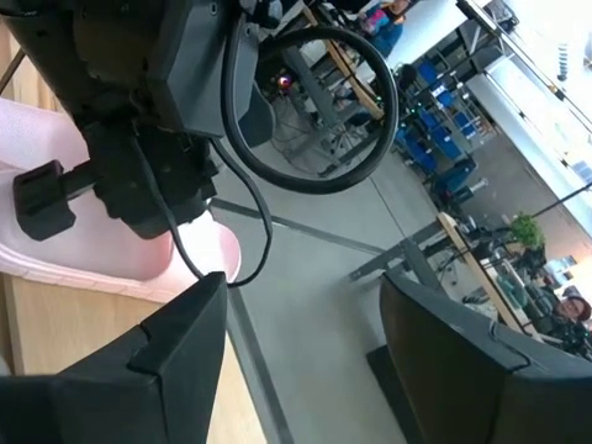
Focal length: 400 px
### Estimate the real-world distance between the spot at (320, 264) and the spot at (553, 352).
9.1 feet

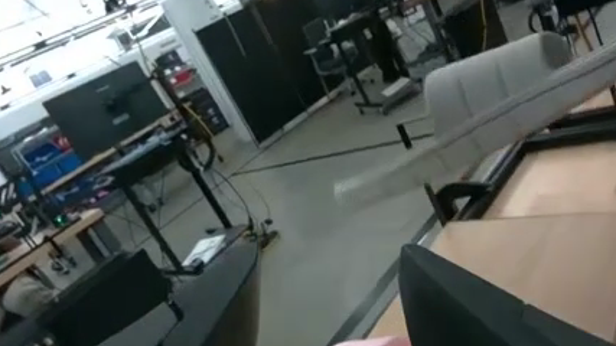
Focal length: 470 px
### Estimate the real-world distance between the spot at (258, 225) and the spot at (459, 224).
9.2 feet

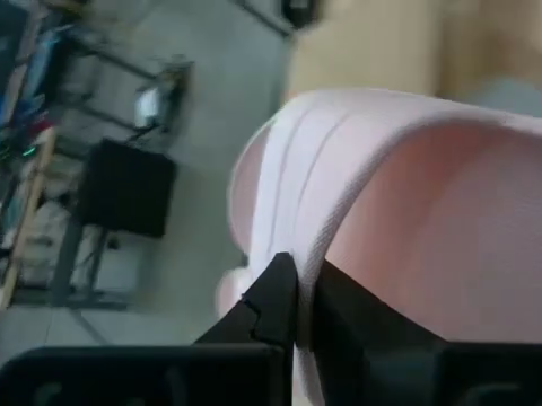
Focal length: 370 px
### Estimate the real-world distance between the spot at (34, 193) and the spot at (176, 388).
9.5 feet

